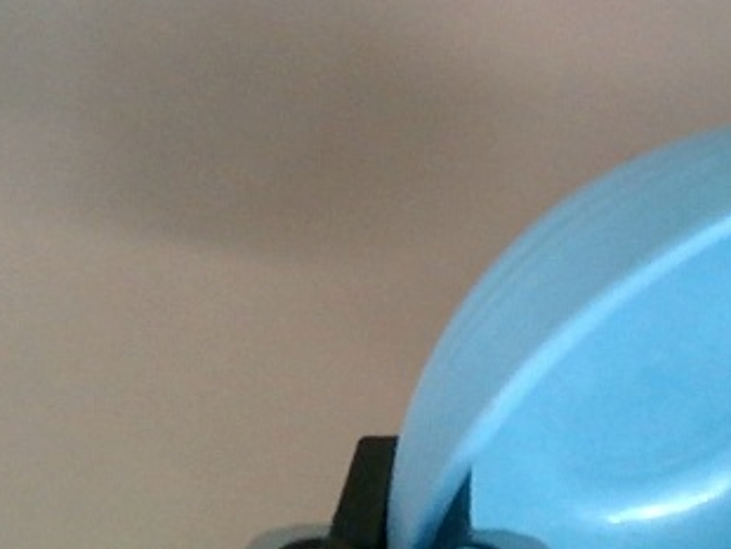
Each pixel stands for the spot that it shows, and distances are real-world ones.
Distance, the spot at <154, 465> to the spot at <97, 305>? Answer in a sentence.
distance from the spot at <154, 465> to the spot at <97, 305> is roughly 8.8 cm
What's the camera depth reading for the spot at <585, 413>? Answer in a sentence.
Relative to the camera, the spot at <585, 413> sits at a depth of 18.9 cm.
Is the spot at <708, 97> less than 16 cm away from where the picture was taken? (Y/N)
N.
